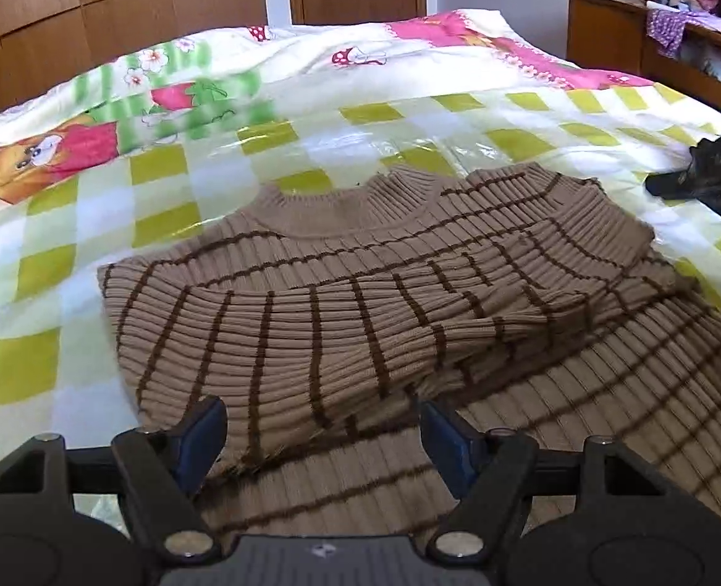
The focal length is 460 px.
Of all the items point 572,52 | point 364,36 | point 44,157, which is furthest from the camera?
point 572,52

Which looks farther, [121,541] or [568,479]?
[568,479]

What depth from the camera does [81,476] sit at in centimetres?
7.8

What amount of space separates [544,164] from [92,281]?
0.392m

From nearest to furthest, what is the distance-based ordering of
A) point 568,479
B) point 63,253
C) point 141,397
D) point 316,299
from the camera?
point 568,479 → point 141,397 → point 316,299 → point 63,253

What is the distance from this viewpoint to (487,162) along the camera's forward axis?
397 mm

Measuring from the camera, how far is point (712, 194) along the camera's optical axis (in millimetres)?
354

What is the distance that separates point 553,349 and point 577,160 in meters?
0.249

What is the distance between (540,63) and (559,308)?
1.755 feet

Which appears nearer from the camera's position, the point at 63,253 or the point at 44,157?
the point at 63,253

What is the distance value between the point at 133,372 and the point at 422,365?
150 mm

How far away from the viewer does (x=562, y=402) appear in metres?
0.211

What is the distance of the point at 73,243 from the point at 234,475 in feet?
0.859

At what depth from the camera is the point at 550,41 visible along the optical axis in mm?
1887

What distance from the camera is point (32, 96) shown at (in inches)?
60.94

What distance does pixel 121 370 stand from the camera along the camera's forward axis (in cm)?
22.2

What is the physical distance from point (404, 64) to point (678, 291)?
0.424 meters

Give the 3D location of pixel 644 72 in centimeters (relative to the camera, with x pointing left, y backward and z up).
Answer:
(-88.0, -109.1, 66.5)

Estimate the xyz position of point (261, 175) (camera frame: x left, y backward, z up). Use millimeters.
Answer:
(85, -385, 103)

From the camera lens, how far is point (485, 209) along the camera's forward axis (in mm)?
342

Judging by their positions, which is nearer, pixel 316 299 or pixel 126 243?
pixel 316 299

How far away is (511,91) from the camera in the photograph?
539mm

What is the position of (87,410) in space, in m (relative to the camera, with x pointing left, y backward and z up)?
(0.143, -0.207, -0.062)
